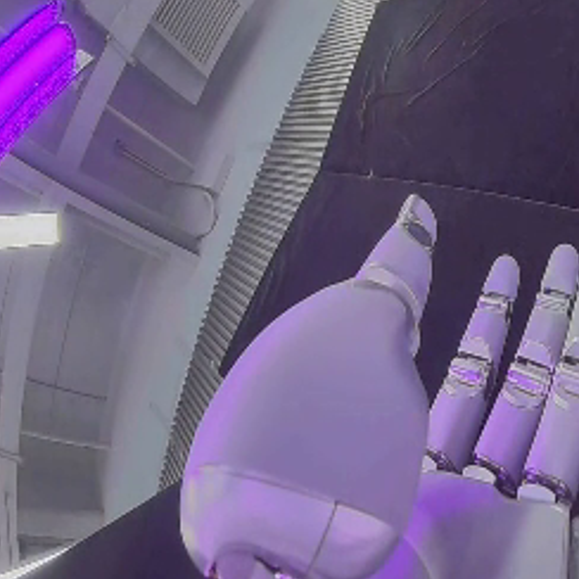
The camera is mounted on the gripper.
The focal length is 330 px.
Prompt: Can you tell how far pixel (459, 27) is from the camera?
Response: The depth is 88.6 centimeters.

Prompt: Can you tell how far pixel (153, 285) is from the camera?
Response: The depth is 201.6 centimeters.

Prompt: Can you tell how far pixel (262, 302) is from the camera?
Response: The depth is 122.2 centimeters.

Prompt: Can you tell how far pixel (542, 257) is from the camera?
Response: The depth is 54.0 centimeters.

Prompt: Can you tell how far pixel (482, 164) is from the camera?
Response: The depth is 71.4 centimeters.

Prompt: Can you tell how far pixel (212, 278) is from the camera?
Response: The depth is 168.4 centimeters.

